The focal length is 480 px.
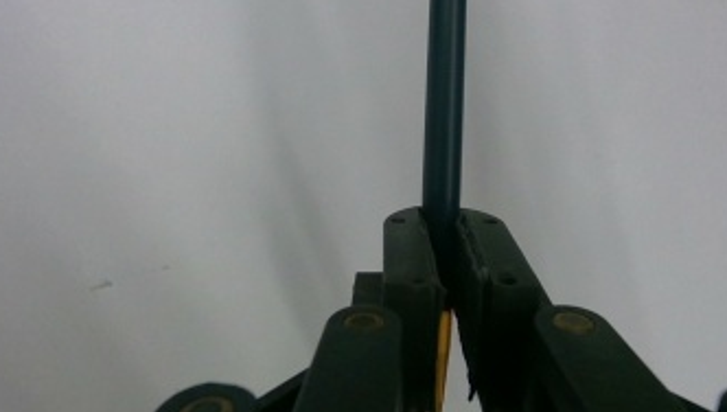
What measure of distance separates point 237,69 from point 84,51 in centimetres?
4.1

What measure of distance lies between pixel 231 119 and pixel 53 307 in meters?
0.078

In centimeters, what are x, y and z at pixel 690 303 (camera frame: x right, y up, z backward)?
(14.0, -4.2, -19.1)

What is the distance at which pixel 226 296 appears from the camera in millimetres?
157

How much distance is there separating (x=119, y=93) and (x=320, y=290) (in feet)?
0.279

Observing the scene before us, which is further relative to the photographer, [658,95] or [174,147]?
[658,95]

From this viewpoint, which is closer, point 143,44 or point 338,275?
point 143,44

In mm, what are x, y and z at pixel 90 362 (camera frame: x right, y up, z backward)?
(-85, -49, -153)

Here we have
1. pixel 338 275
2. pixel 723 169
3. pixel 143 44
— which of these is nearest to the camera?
pixel 143 44

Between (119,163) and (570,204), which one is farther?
(570,204)

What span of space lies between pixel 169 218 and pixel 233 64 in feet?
0.166

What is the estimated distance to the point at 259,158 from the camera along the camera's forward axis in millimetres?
152

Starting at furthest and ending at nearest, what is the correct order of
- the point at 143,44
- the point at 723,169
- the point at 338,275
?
the point at 723,169 → the point at 338,275 → the point at 143,44

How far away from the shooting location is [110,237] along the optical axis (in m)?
0.148

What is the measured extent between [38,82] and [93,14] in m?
0.024

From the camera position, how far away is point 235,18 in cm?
14.5

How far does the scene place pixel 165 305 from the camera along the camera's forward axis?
0.154m

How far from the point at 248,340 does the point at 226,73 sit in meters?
0.086

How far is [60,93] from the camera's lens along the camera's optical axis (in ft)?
0.459

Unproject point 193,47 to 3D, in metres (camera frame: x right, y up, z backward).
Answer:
(-0.049, 0.046, -0.144)

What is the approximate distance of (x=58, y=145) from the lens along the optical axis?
5.58 inches

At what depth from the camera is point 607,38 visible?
16.6cm

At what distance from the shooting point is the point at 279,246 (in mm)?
158
